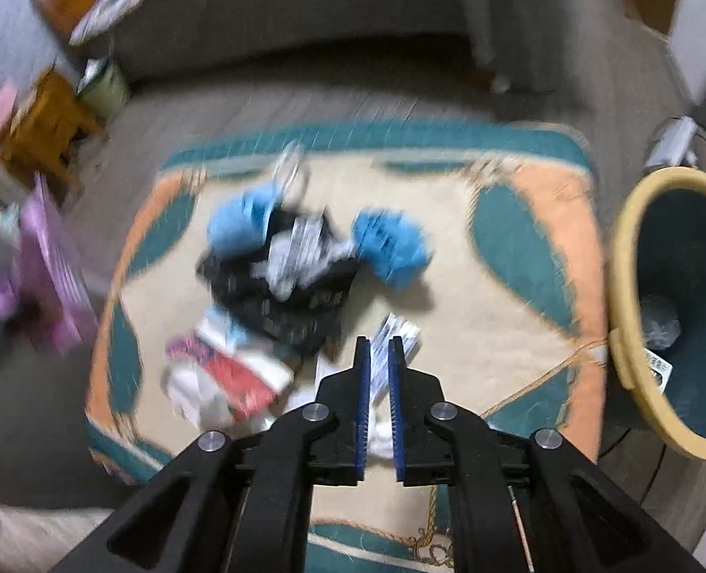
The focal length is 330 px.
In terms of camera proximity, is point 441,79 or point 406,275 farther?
point 441,79

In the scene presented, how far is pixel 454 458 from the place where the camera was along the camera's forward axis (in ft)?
0.21

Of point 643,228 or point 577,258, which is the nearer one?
point 577,258

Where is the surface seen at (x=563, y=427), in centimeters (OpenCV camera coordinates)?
(13.5, 9.6, 17.1)

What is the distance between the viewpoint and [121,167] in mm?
902

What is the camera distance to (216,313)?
26.2 cm

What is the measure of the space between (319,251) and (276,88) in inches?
30.38

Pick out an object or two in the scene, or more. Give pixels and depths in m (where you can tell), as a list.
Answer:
- rug (518, 315): 0.209 m
- pale wrapper (402, 330)

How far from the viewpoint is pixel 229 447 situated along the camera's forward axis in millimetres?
68

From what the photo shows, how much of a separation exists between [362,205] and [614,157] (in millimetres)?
561

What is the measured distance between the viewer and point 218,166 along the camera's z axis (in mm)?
346

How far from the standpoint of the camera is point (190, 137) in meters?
0.81

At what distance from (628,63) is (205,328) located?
1.16 metres

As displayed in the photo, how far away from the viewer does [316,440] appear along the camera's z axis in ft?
0.24

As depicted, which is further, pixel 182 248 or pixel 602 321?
pixel 182 248

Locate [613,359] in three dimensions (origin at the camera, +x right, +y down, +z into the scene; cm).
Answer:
(17.9, 5.5, 17.4)

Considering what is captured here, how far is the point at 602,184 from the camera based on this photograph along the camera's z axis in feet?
1.49

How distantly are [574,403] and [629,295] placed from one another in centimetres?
8.2
